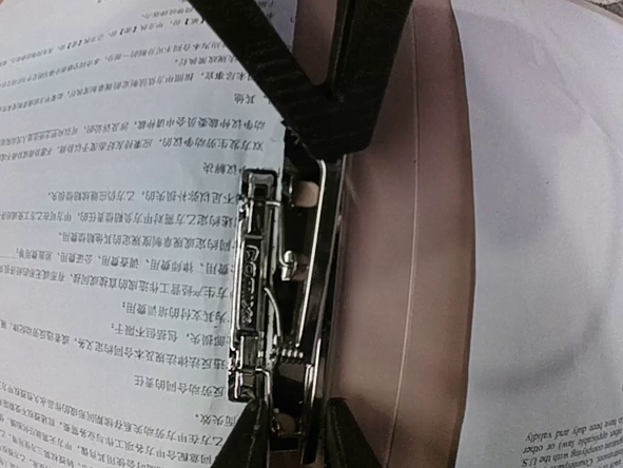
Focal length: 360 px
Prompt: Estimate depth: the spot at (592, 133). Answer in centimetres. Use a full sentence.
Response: In camera coordinates, the spot at (592, 133) has a depth of 11.5 cm.

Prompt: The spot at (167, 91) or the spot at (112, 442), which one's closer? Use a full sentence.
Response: When the spot at (112, 442) and the spot at (167, 91) are compared by distance to the camera, the closer is the spot at (112, 442).

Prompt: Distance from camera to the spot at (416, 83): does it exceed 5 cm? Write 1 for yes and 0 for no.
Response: 1

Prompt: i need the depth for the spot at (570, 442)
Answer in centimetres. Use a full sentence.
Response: The spot at (570, 442) lies at roughly 9.4 cm from the camera.

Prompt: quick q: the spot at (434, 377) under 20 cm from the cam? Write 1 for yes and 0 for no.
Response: 1

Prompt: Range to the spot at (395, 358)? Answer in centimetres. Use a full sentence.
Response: The depth of the spot at (395, 358) is 10.1 cm.

